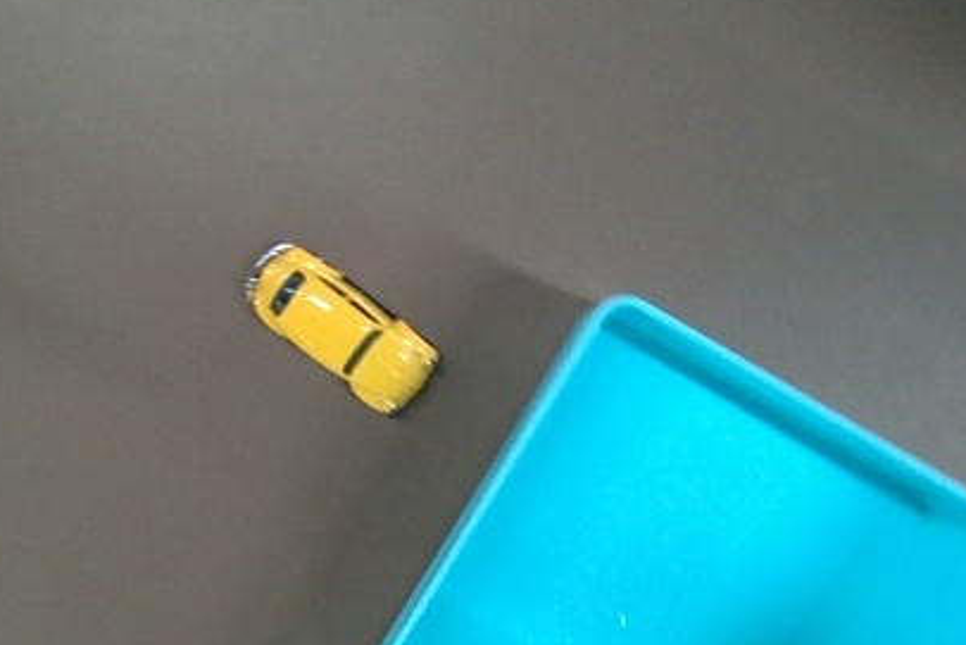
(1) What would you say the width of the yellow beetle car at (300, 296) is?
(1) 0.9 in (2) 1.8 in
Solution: 2
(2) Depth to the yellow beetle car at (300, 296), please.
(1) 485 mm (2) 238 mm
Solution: 1
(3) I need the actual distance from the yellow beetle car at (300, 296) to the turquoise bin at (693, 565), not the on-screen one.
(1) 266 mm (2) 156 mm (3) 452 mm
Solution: 1
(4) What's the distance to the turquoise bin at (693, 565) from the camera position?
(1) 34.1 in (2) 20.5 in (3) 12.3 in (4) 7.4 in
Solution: 2
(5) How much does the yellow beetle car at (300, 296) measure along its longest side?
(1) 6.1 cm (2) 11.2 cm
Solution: 2
